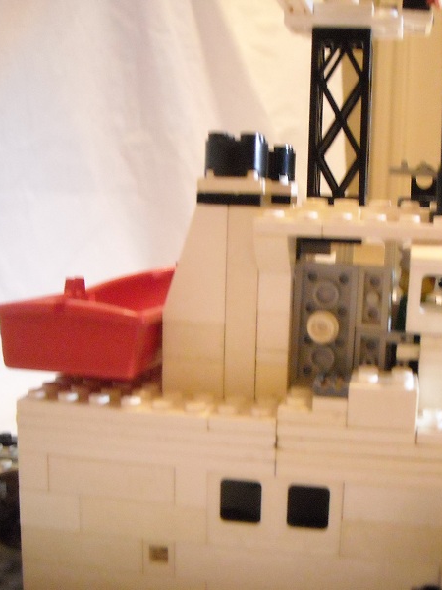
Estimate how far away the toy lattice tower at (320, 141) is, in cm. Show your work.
Opposite edges: (338, 27), (332, 201)
Real size ≈ 4.9 cm
Size in pixels = √((338 - 332)² + (201 - 27)²) = 174 px
Focal length ≈ 790 px
Depth = focal length · real size / size in pixels = 790 · 4.9 / 174 = 22.2 cm
